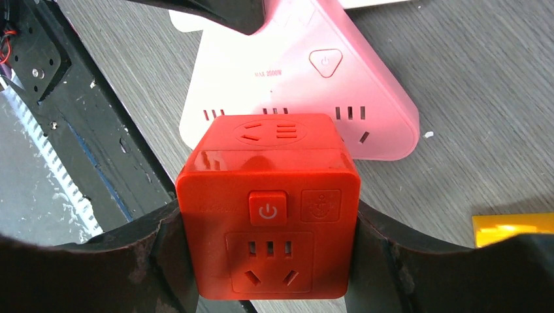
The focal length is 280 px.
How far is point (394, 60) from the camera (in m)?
0.170
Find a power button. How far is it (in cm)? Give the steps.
Location: (266, 201)
Opposite edges: (249, 208), (286, 208)
Apparent size = 286 − 249 = 37 px
Real size ≈ 1.2 cm
Distance from the camera = focal length × real size / apparent size = 280 × 1.2 / 37 = 9.1 cm
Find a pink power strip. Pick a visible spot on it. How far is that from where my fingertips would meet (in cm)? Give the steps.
Where the fingertips would meet: pixel (272, 189), depth ≈ 14.9 cm
Pink power strip: pixel (304, 68), depth ≈ 14.3 cm
Forward = object depth − fingertip depth = 14.3 − 14.9 = -0.6 cm
Right of the fingertips ≈ 1.6 cm
Down from the fingertips ≈ -6.2 cm
Distance = √(forward² + right² + down²) = √((-0.6)² + 1.6² + (-6.2)²) = 6.4 cm
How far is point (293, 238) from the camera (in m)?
0.096
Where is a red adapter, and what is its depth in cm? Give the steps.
Location: (268, 184)
Opposite edges: (180, 207), (357, 206)
Apparent size = √((357 − 180)² + (207 − 206)²) = 177 px
Real size ≈ 5.8 cm
Distance from the camera = focal length × real size / apparent size = 280 × 5.8 / 177 = 9.2 cm
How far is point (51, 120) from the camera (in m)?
0.299
